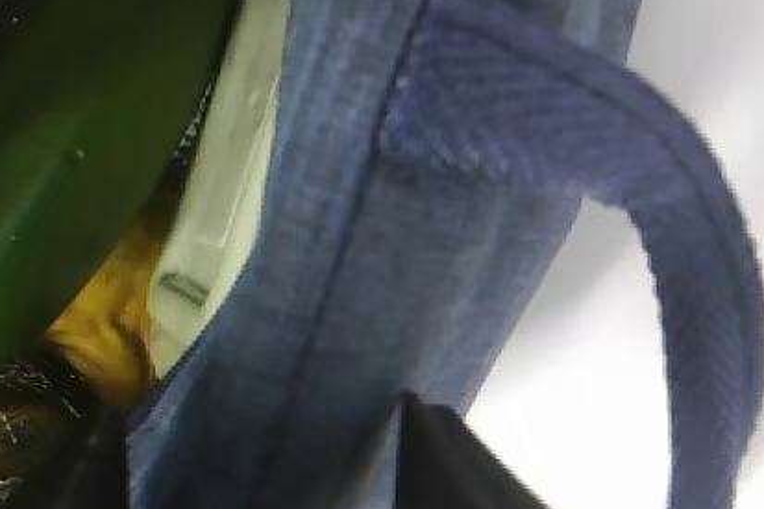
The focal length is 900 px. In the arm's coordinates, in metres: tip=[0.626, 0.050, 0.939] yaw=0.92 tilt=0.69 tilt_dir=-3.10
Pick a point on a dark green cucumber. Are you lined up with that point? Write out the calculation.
Dark green cucumber: at (50, 163)
Where the gripper would land if lowered vertically: (261, 473)
Gap right in the image: about -0.063 m
Gap up in the image: about 0.055 m
Image right, in the arm's axes = (cos(yaw), sin(yaw)) = (cos(0.92), sin(0.92)) = (0.606, 0.796)
Image up, in the arm's axes = (-sin(yaw), cos(yaw)) = (-0.796, 0.606)
Move = gap right * image right + gap up * image up = -0.063 * (0.606, 0.796) + 0.055 * (-0.796, 0.606) = (-0.082, -0.017) m
Target = tip + move = (0.626, 0.050) + (-0.082, -0.017) = (0.544, 0.033) m
Distance to move = sqrt((-0.082)^2 + (-0.017)^2) = 0.084 m
Lined up (within 0.02 m)? 0.084 >= 0.02, so no
